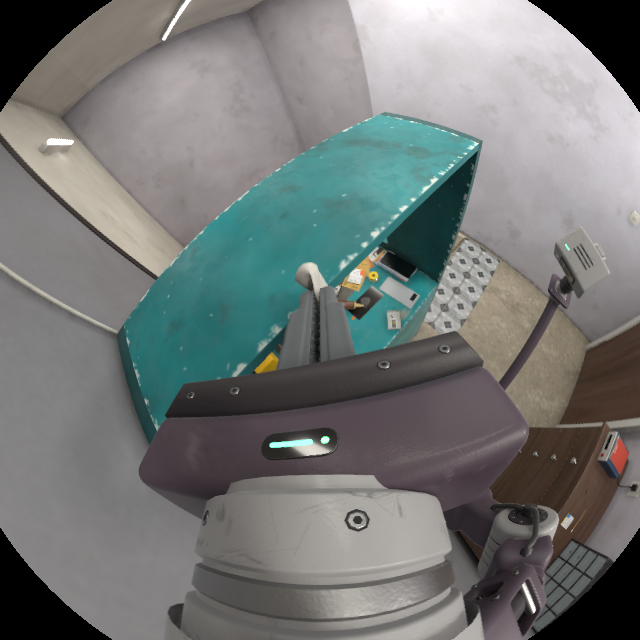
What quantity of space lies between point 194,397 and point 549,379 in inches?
87.79

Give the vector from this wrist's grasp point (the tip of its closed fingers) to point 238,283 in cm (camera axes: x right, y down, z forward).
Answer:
(-11.4, -3.7, 11.9)

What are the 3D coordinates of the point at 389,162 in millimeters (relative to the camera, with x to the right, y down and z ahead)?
(127, -288, 339)

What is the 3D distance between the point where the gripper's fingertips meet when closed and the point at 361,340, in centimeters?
75.1

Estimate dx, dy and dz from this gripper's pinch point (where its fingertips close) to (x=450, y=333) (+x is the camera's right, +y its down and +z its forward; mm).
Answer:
(45, 19, -114)

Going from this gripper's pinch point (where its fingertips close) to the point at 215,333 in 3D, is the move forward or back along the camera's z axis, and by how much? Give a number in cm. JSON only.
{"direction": "forward", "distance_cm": 9.7}

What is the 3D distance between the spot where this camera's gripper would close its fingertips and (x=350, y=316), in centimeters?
78.6

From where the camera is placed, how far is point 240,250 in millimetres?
330

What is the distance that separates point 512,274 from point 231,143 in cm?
332.6

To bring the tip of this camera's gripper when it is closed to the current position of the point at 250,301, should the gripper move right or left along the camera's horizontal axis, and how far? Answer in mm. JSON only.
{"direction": "left", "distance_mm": 90}

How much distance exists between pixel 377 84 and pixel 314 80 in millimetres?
931

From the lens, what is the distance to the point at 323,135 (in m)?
2.23

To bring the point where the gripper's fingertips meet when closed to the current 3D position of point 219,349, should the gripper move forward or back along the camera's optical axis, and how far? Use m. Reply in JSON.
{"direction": "forward", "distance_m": 0.086}

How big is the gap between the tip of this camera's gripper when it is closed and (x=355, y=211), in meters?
0.19

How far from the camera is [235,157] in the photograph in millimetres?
2219

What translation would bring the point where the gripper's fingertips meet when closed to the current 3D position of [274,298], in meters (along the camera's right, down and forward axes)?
(-0.056, -0.012, 0.094)

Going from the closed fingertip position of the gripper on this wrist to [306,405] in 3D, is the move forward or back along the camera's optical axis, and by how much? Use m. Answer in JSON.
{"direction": "back", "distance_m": 0.124}

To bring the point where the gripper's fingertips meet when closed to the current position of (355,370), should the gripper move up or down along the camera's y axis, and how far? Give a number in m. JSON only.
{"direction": "down", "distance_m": 0.030}

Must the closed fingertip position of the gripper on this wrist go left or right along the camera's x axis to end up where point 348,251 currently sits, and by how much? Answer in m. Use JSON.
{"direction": "right", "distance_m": 0.036}

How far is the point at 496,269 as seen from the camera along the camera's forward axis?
1.60m
